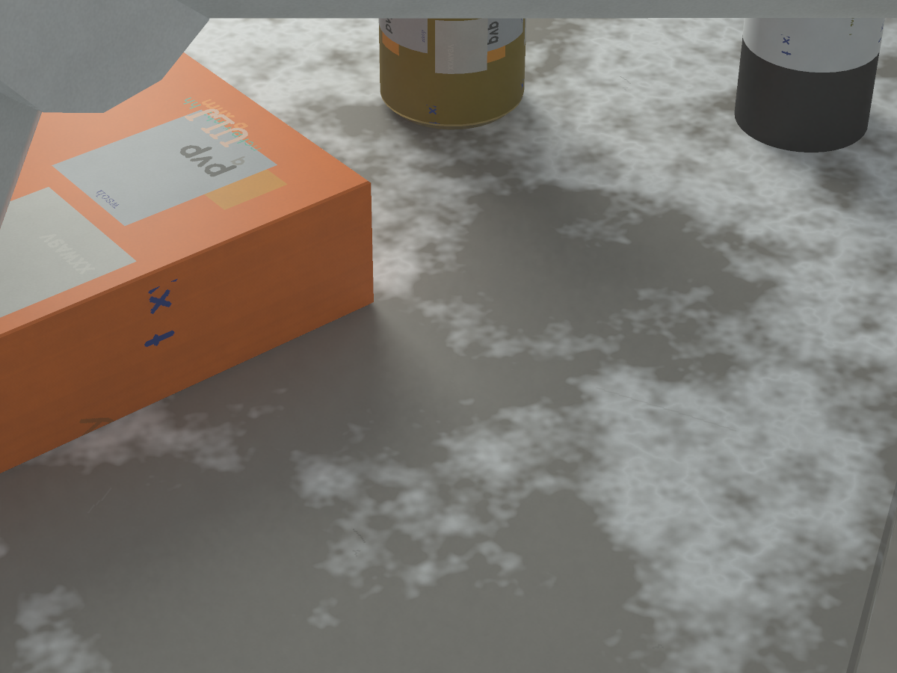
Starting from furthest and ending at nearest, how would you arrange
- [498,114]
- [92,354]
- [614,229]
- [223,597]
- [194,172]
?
[498,114] > [614,229] > [194,172] > [92,354] > [223,597]

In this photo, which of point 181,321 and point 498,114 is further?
point 498,114

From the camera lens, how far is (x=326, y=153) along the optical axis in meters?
0.730

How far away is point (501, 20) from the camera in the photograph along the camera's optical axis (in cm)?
82.6

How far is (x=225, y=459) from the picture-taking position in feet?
2.210

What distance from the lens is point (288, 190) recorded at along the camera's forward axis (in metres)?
0.709

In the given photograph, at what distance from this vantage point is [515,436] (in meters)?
0.684

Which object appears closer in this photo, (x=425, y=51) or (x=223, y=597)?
(x=223, y=597)

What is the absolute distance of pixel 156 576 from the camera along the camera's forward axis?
627 millimetres

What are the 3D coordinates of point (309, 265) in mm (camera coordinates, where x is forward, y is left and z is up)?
(715, 52, 26)

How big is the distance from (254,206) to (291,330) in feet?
0.176

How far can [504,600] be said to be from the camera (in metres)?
0.618

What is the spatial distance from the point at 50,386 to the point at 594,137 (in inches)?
11.69

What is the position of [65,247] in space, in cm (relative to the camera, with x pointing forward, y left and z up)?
(67.8, 13.6, 3.2)

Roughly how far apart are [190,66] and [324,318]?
129 millimetres

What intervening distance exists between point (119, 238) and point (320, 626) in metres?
0.166

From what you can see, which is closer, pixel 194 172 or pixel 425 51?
pixel 194 172

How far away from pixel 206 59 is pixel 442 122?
13.1 centimetres

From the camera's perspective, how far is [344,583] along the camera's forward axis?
0.624 meters

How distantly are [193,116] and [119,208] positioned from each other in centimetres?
6.9

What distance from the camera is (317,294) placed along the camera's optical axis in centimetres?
72.6

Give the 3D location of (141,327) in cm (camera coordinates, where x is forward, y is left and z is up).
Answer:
(67.5, 10.9, 0.3)

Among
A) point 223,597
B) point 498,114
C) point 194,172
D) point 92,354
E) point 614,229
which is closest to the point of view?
point 223,597
